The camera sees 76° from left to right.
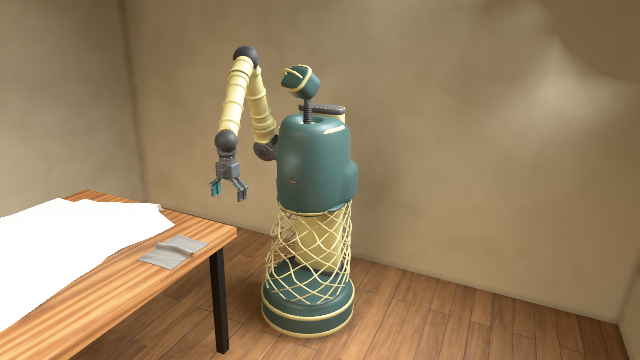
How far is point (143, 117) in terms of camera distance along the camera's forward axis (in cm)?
360.9

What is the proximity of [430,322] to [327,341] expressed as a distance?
2.114 ft

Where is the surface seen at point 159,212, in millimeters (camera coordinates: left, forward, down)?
(828, 2130, 168)

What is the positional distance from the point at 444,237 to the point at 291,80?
1.54 m

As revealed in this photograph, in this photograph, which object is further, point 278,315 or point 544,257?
point 544,257

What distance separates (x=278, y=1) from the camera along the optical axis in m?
2.75

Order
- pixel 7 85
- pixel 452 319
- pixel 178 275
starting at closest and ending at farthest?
pixel 178 275
pixel 452 319
pixel 7 85

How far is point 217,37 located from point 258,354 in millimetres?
2193

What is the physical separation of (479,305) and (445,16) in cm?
178.3

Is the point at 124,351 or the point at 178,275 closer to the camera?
the point at 178,275

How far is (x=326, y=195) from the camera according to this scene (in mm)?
2116

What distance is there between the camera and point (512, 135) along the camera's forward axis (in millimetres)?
2411

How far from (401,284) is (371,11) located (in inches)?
70.38

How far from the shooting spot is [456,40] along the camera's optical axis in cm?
237.7

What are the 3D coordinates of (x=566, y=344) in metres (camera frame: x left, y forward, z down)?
(-1.391, 2.328, 0.928)

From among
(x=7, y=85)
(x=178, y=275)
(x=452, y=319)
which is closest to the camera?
(x=178, y=275)

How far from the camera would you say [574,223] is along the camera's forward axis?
2.42 meters

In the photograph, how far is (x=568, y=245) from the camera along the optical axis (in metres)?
2.47

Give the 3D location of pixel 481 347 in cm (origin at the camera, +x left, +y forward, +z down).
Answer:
(-89.6, 228.8, 92.9)

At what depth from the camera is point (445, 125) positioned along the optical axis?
2.55 metres

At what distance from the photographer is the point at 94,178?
3.37m

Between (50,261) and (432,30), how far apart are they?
7.281 feet

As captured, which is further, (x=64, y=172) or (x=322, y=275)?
(x=64, y=172)
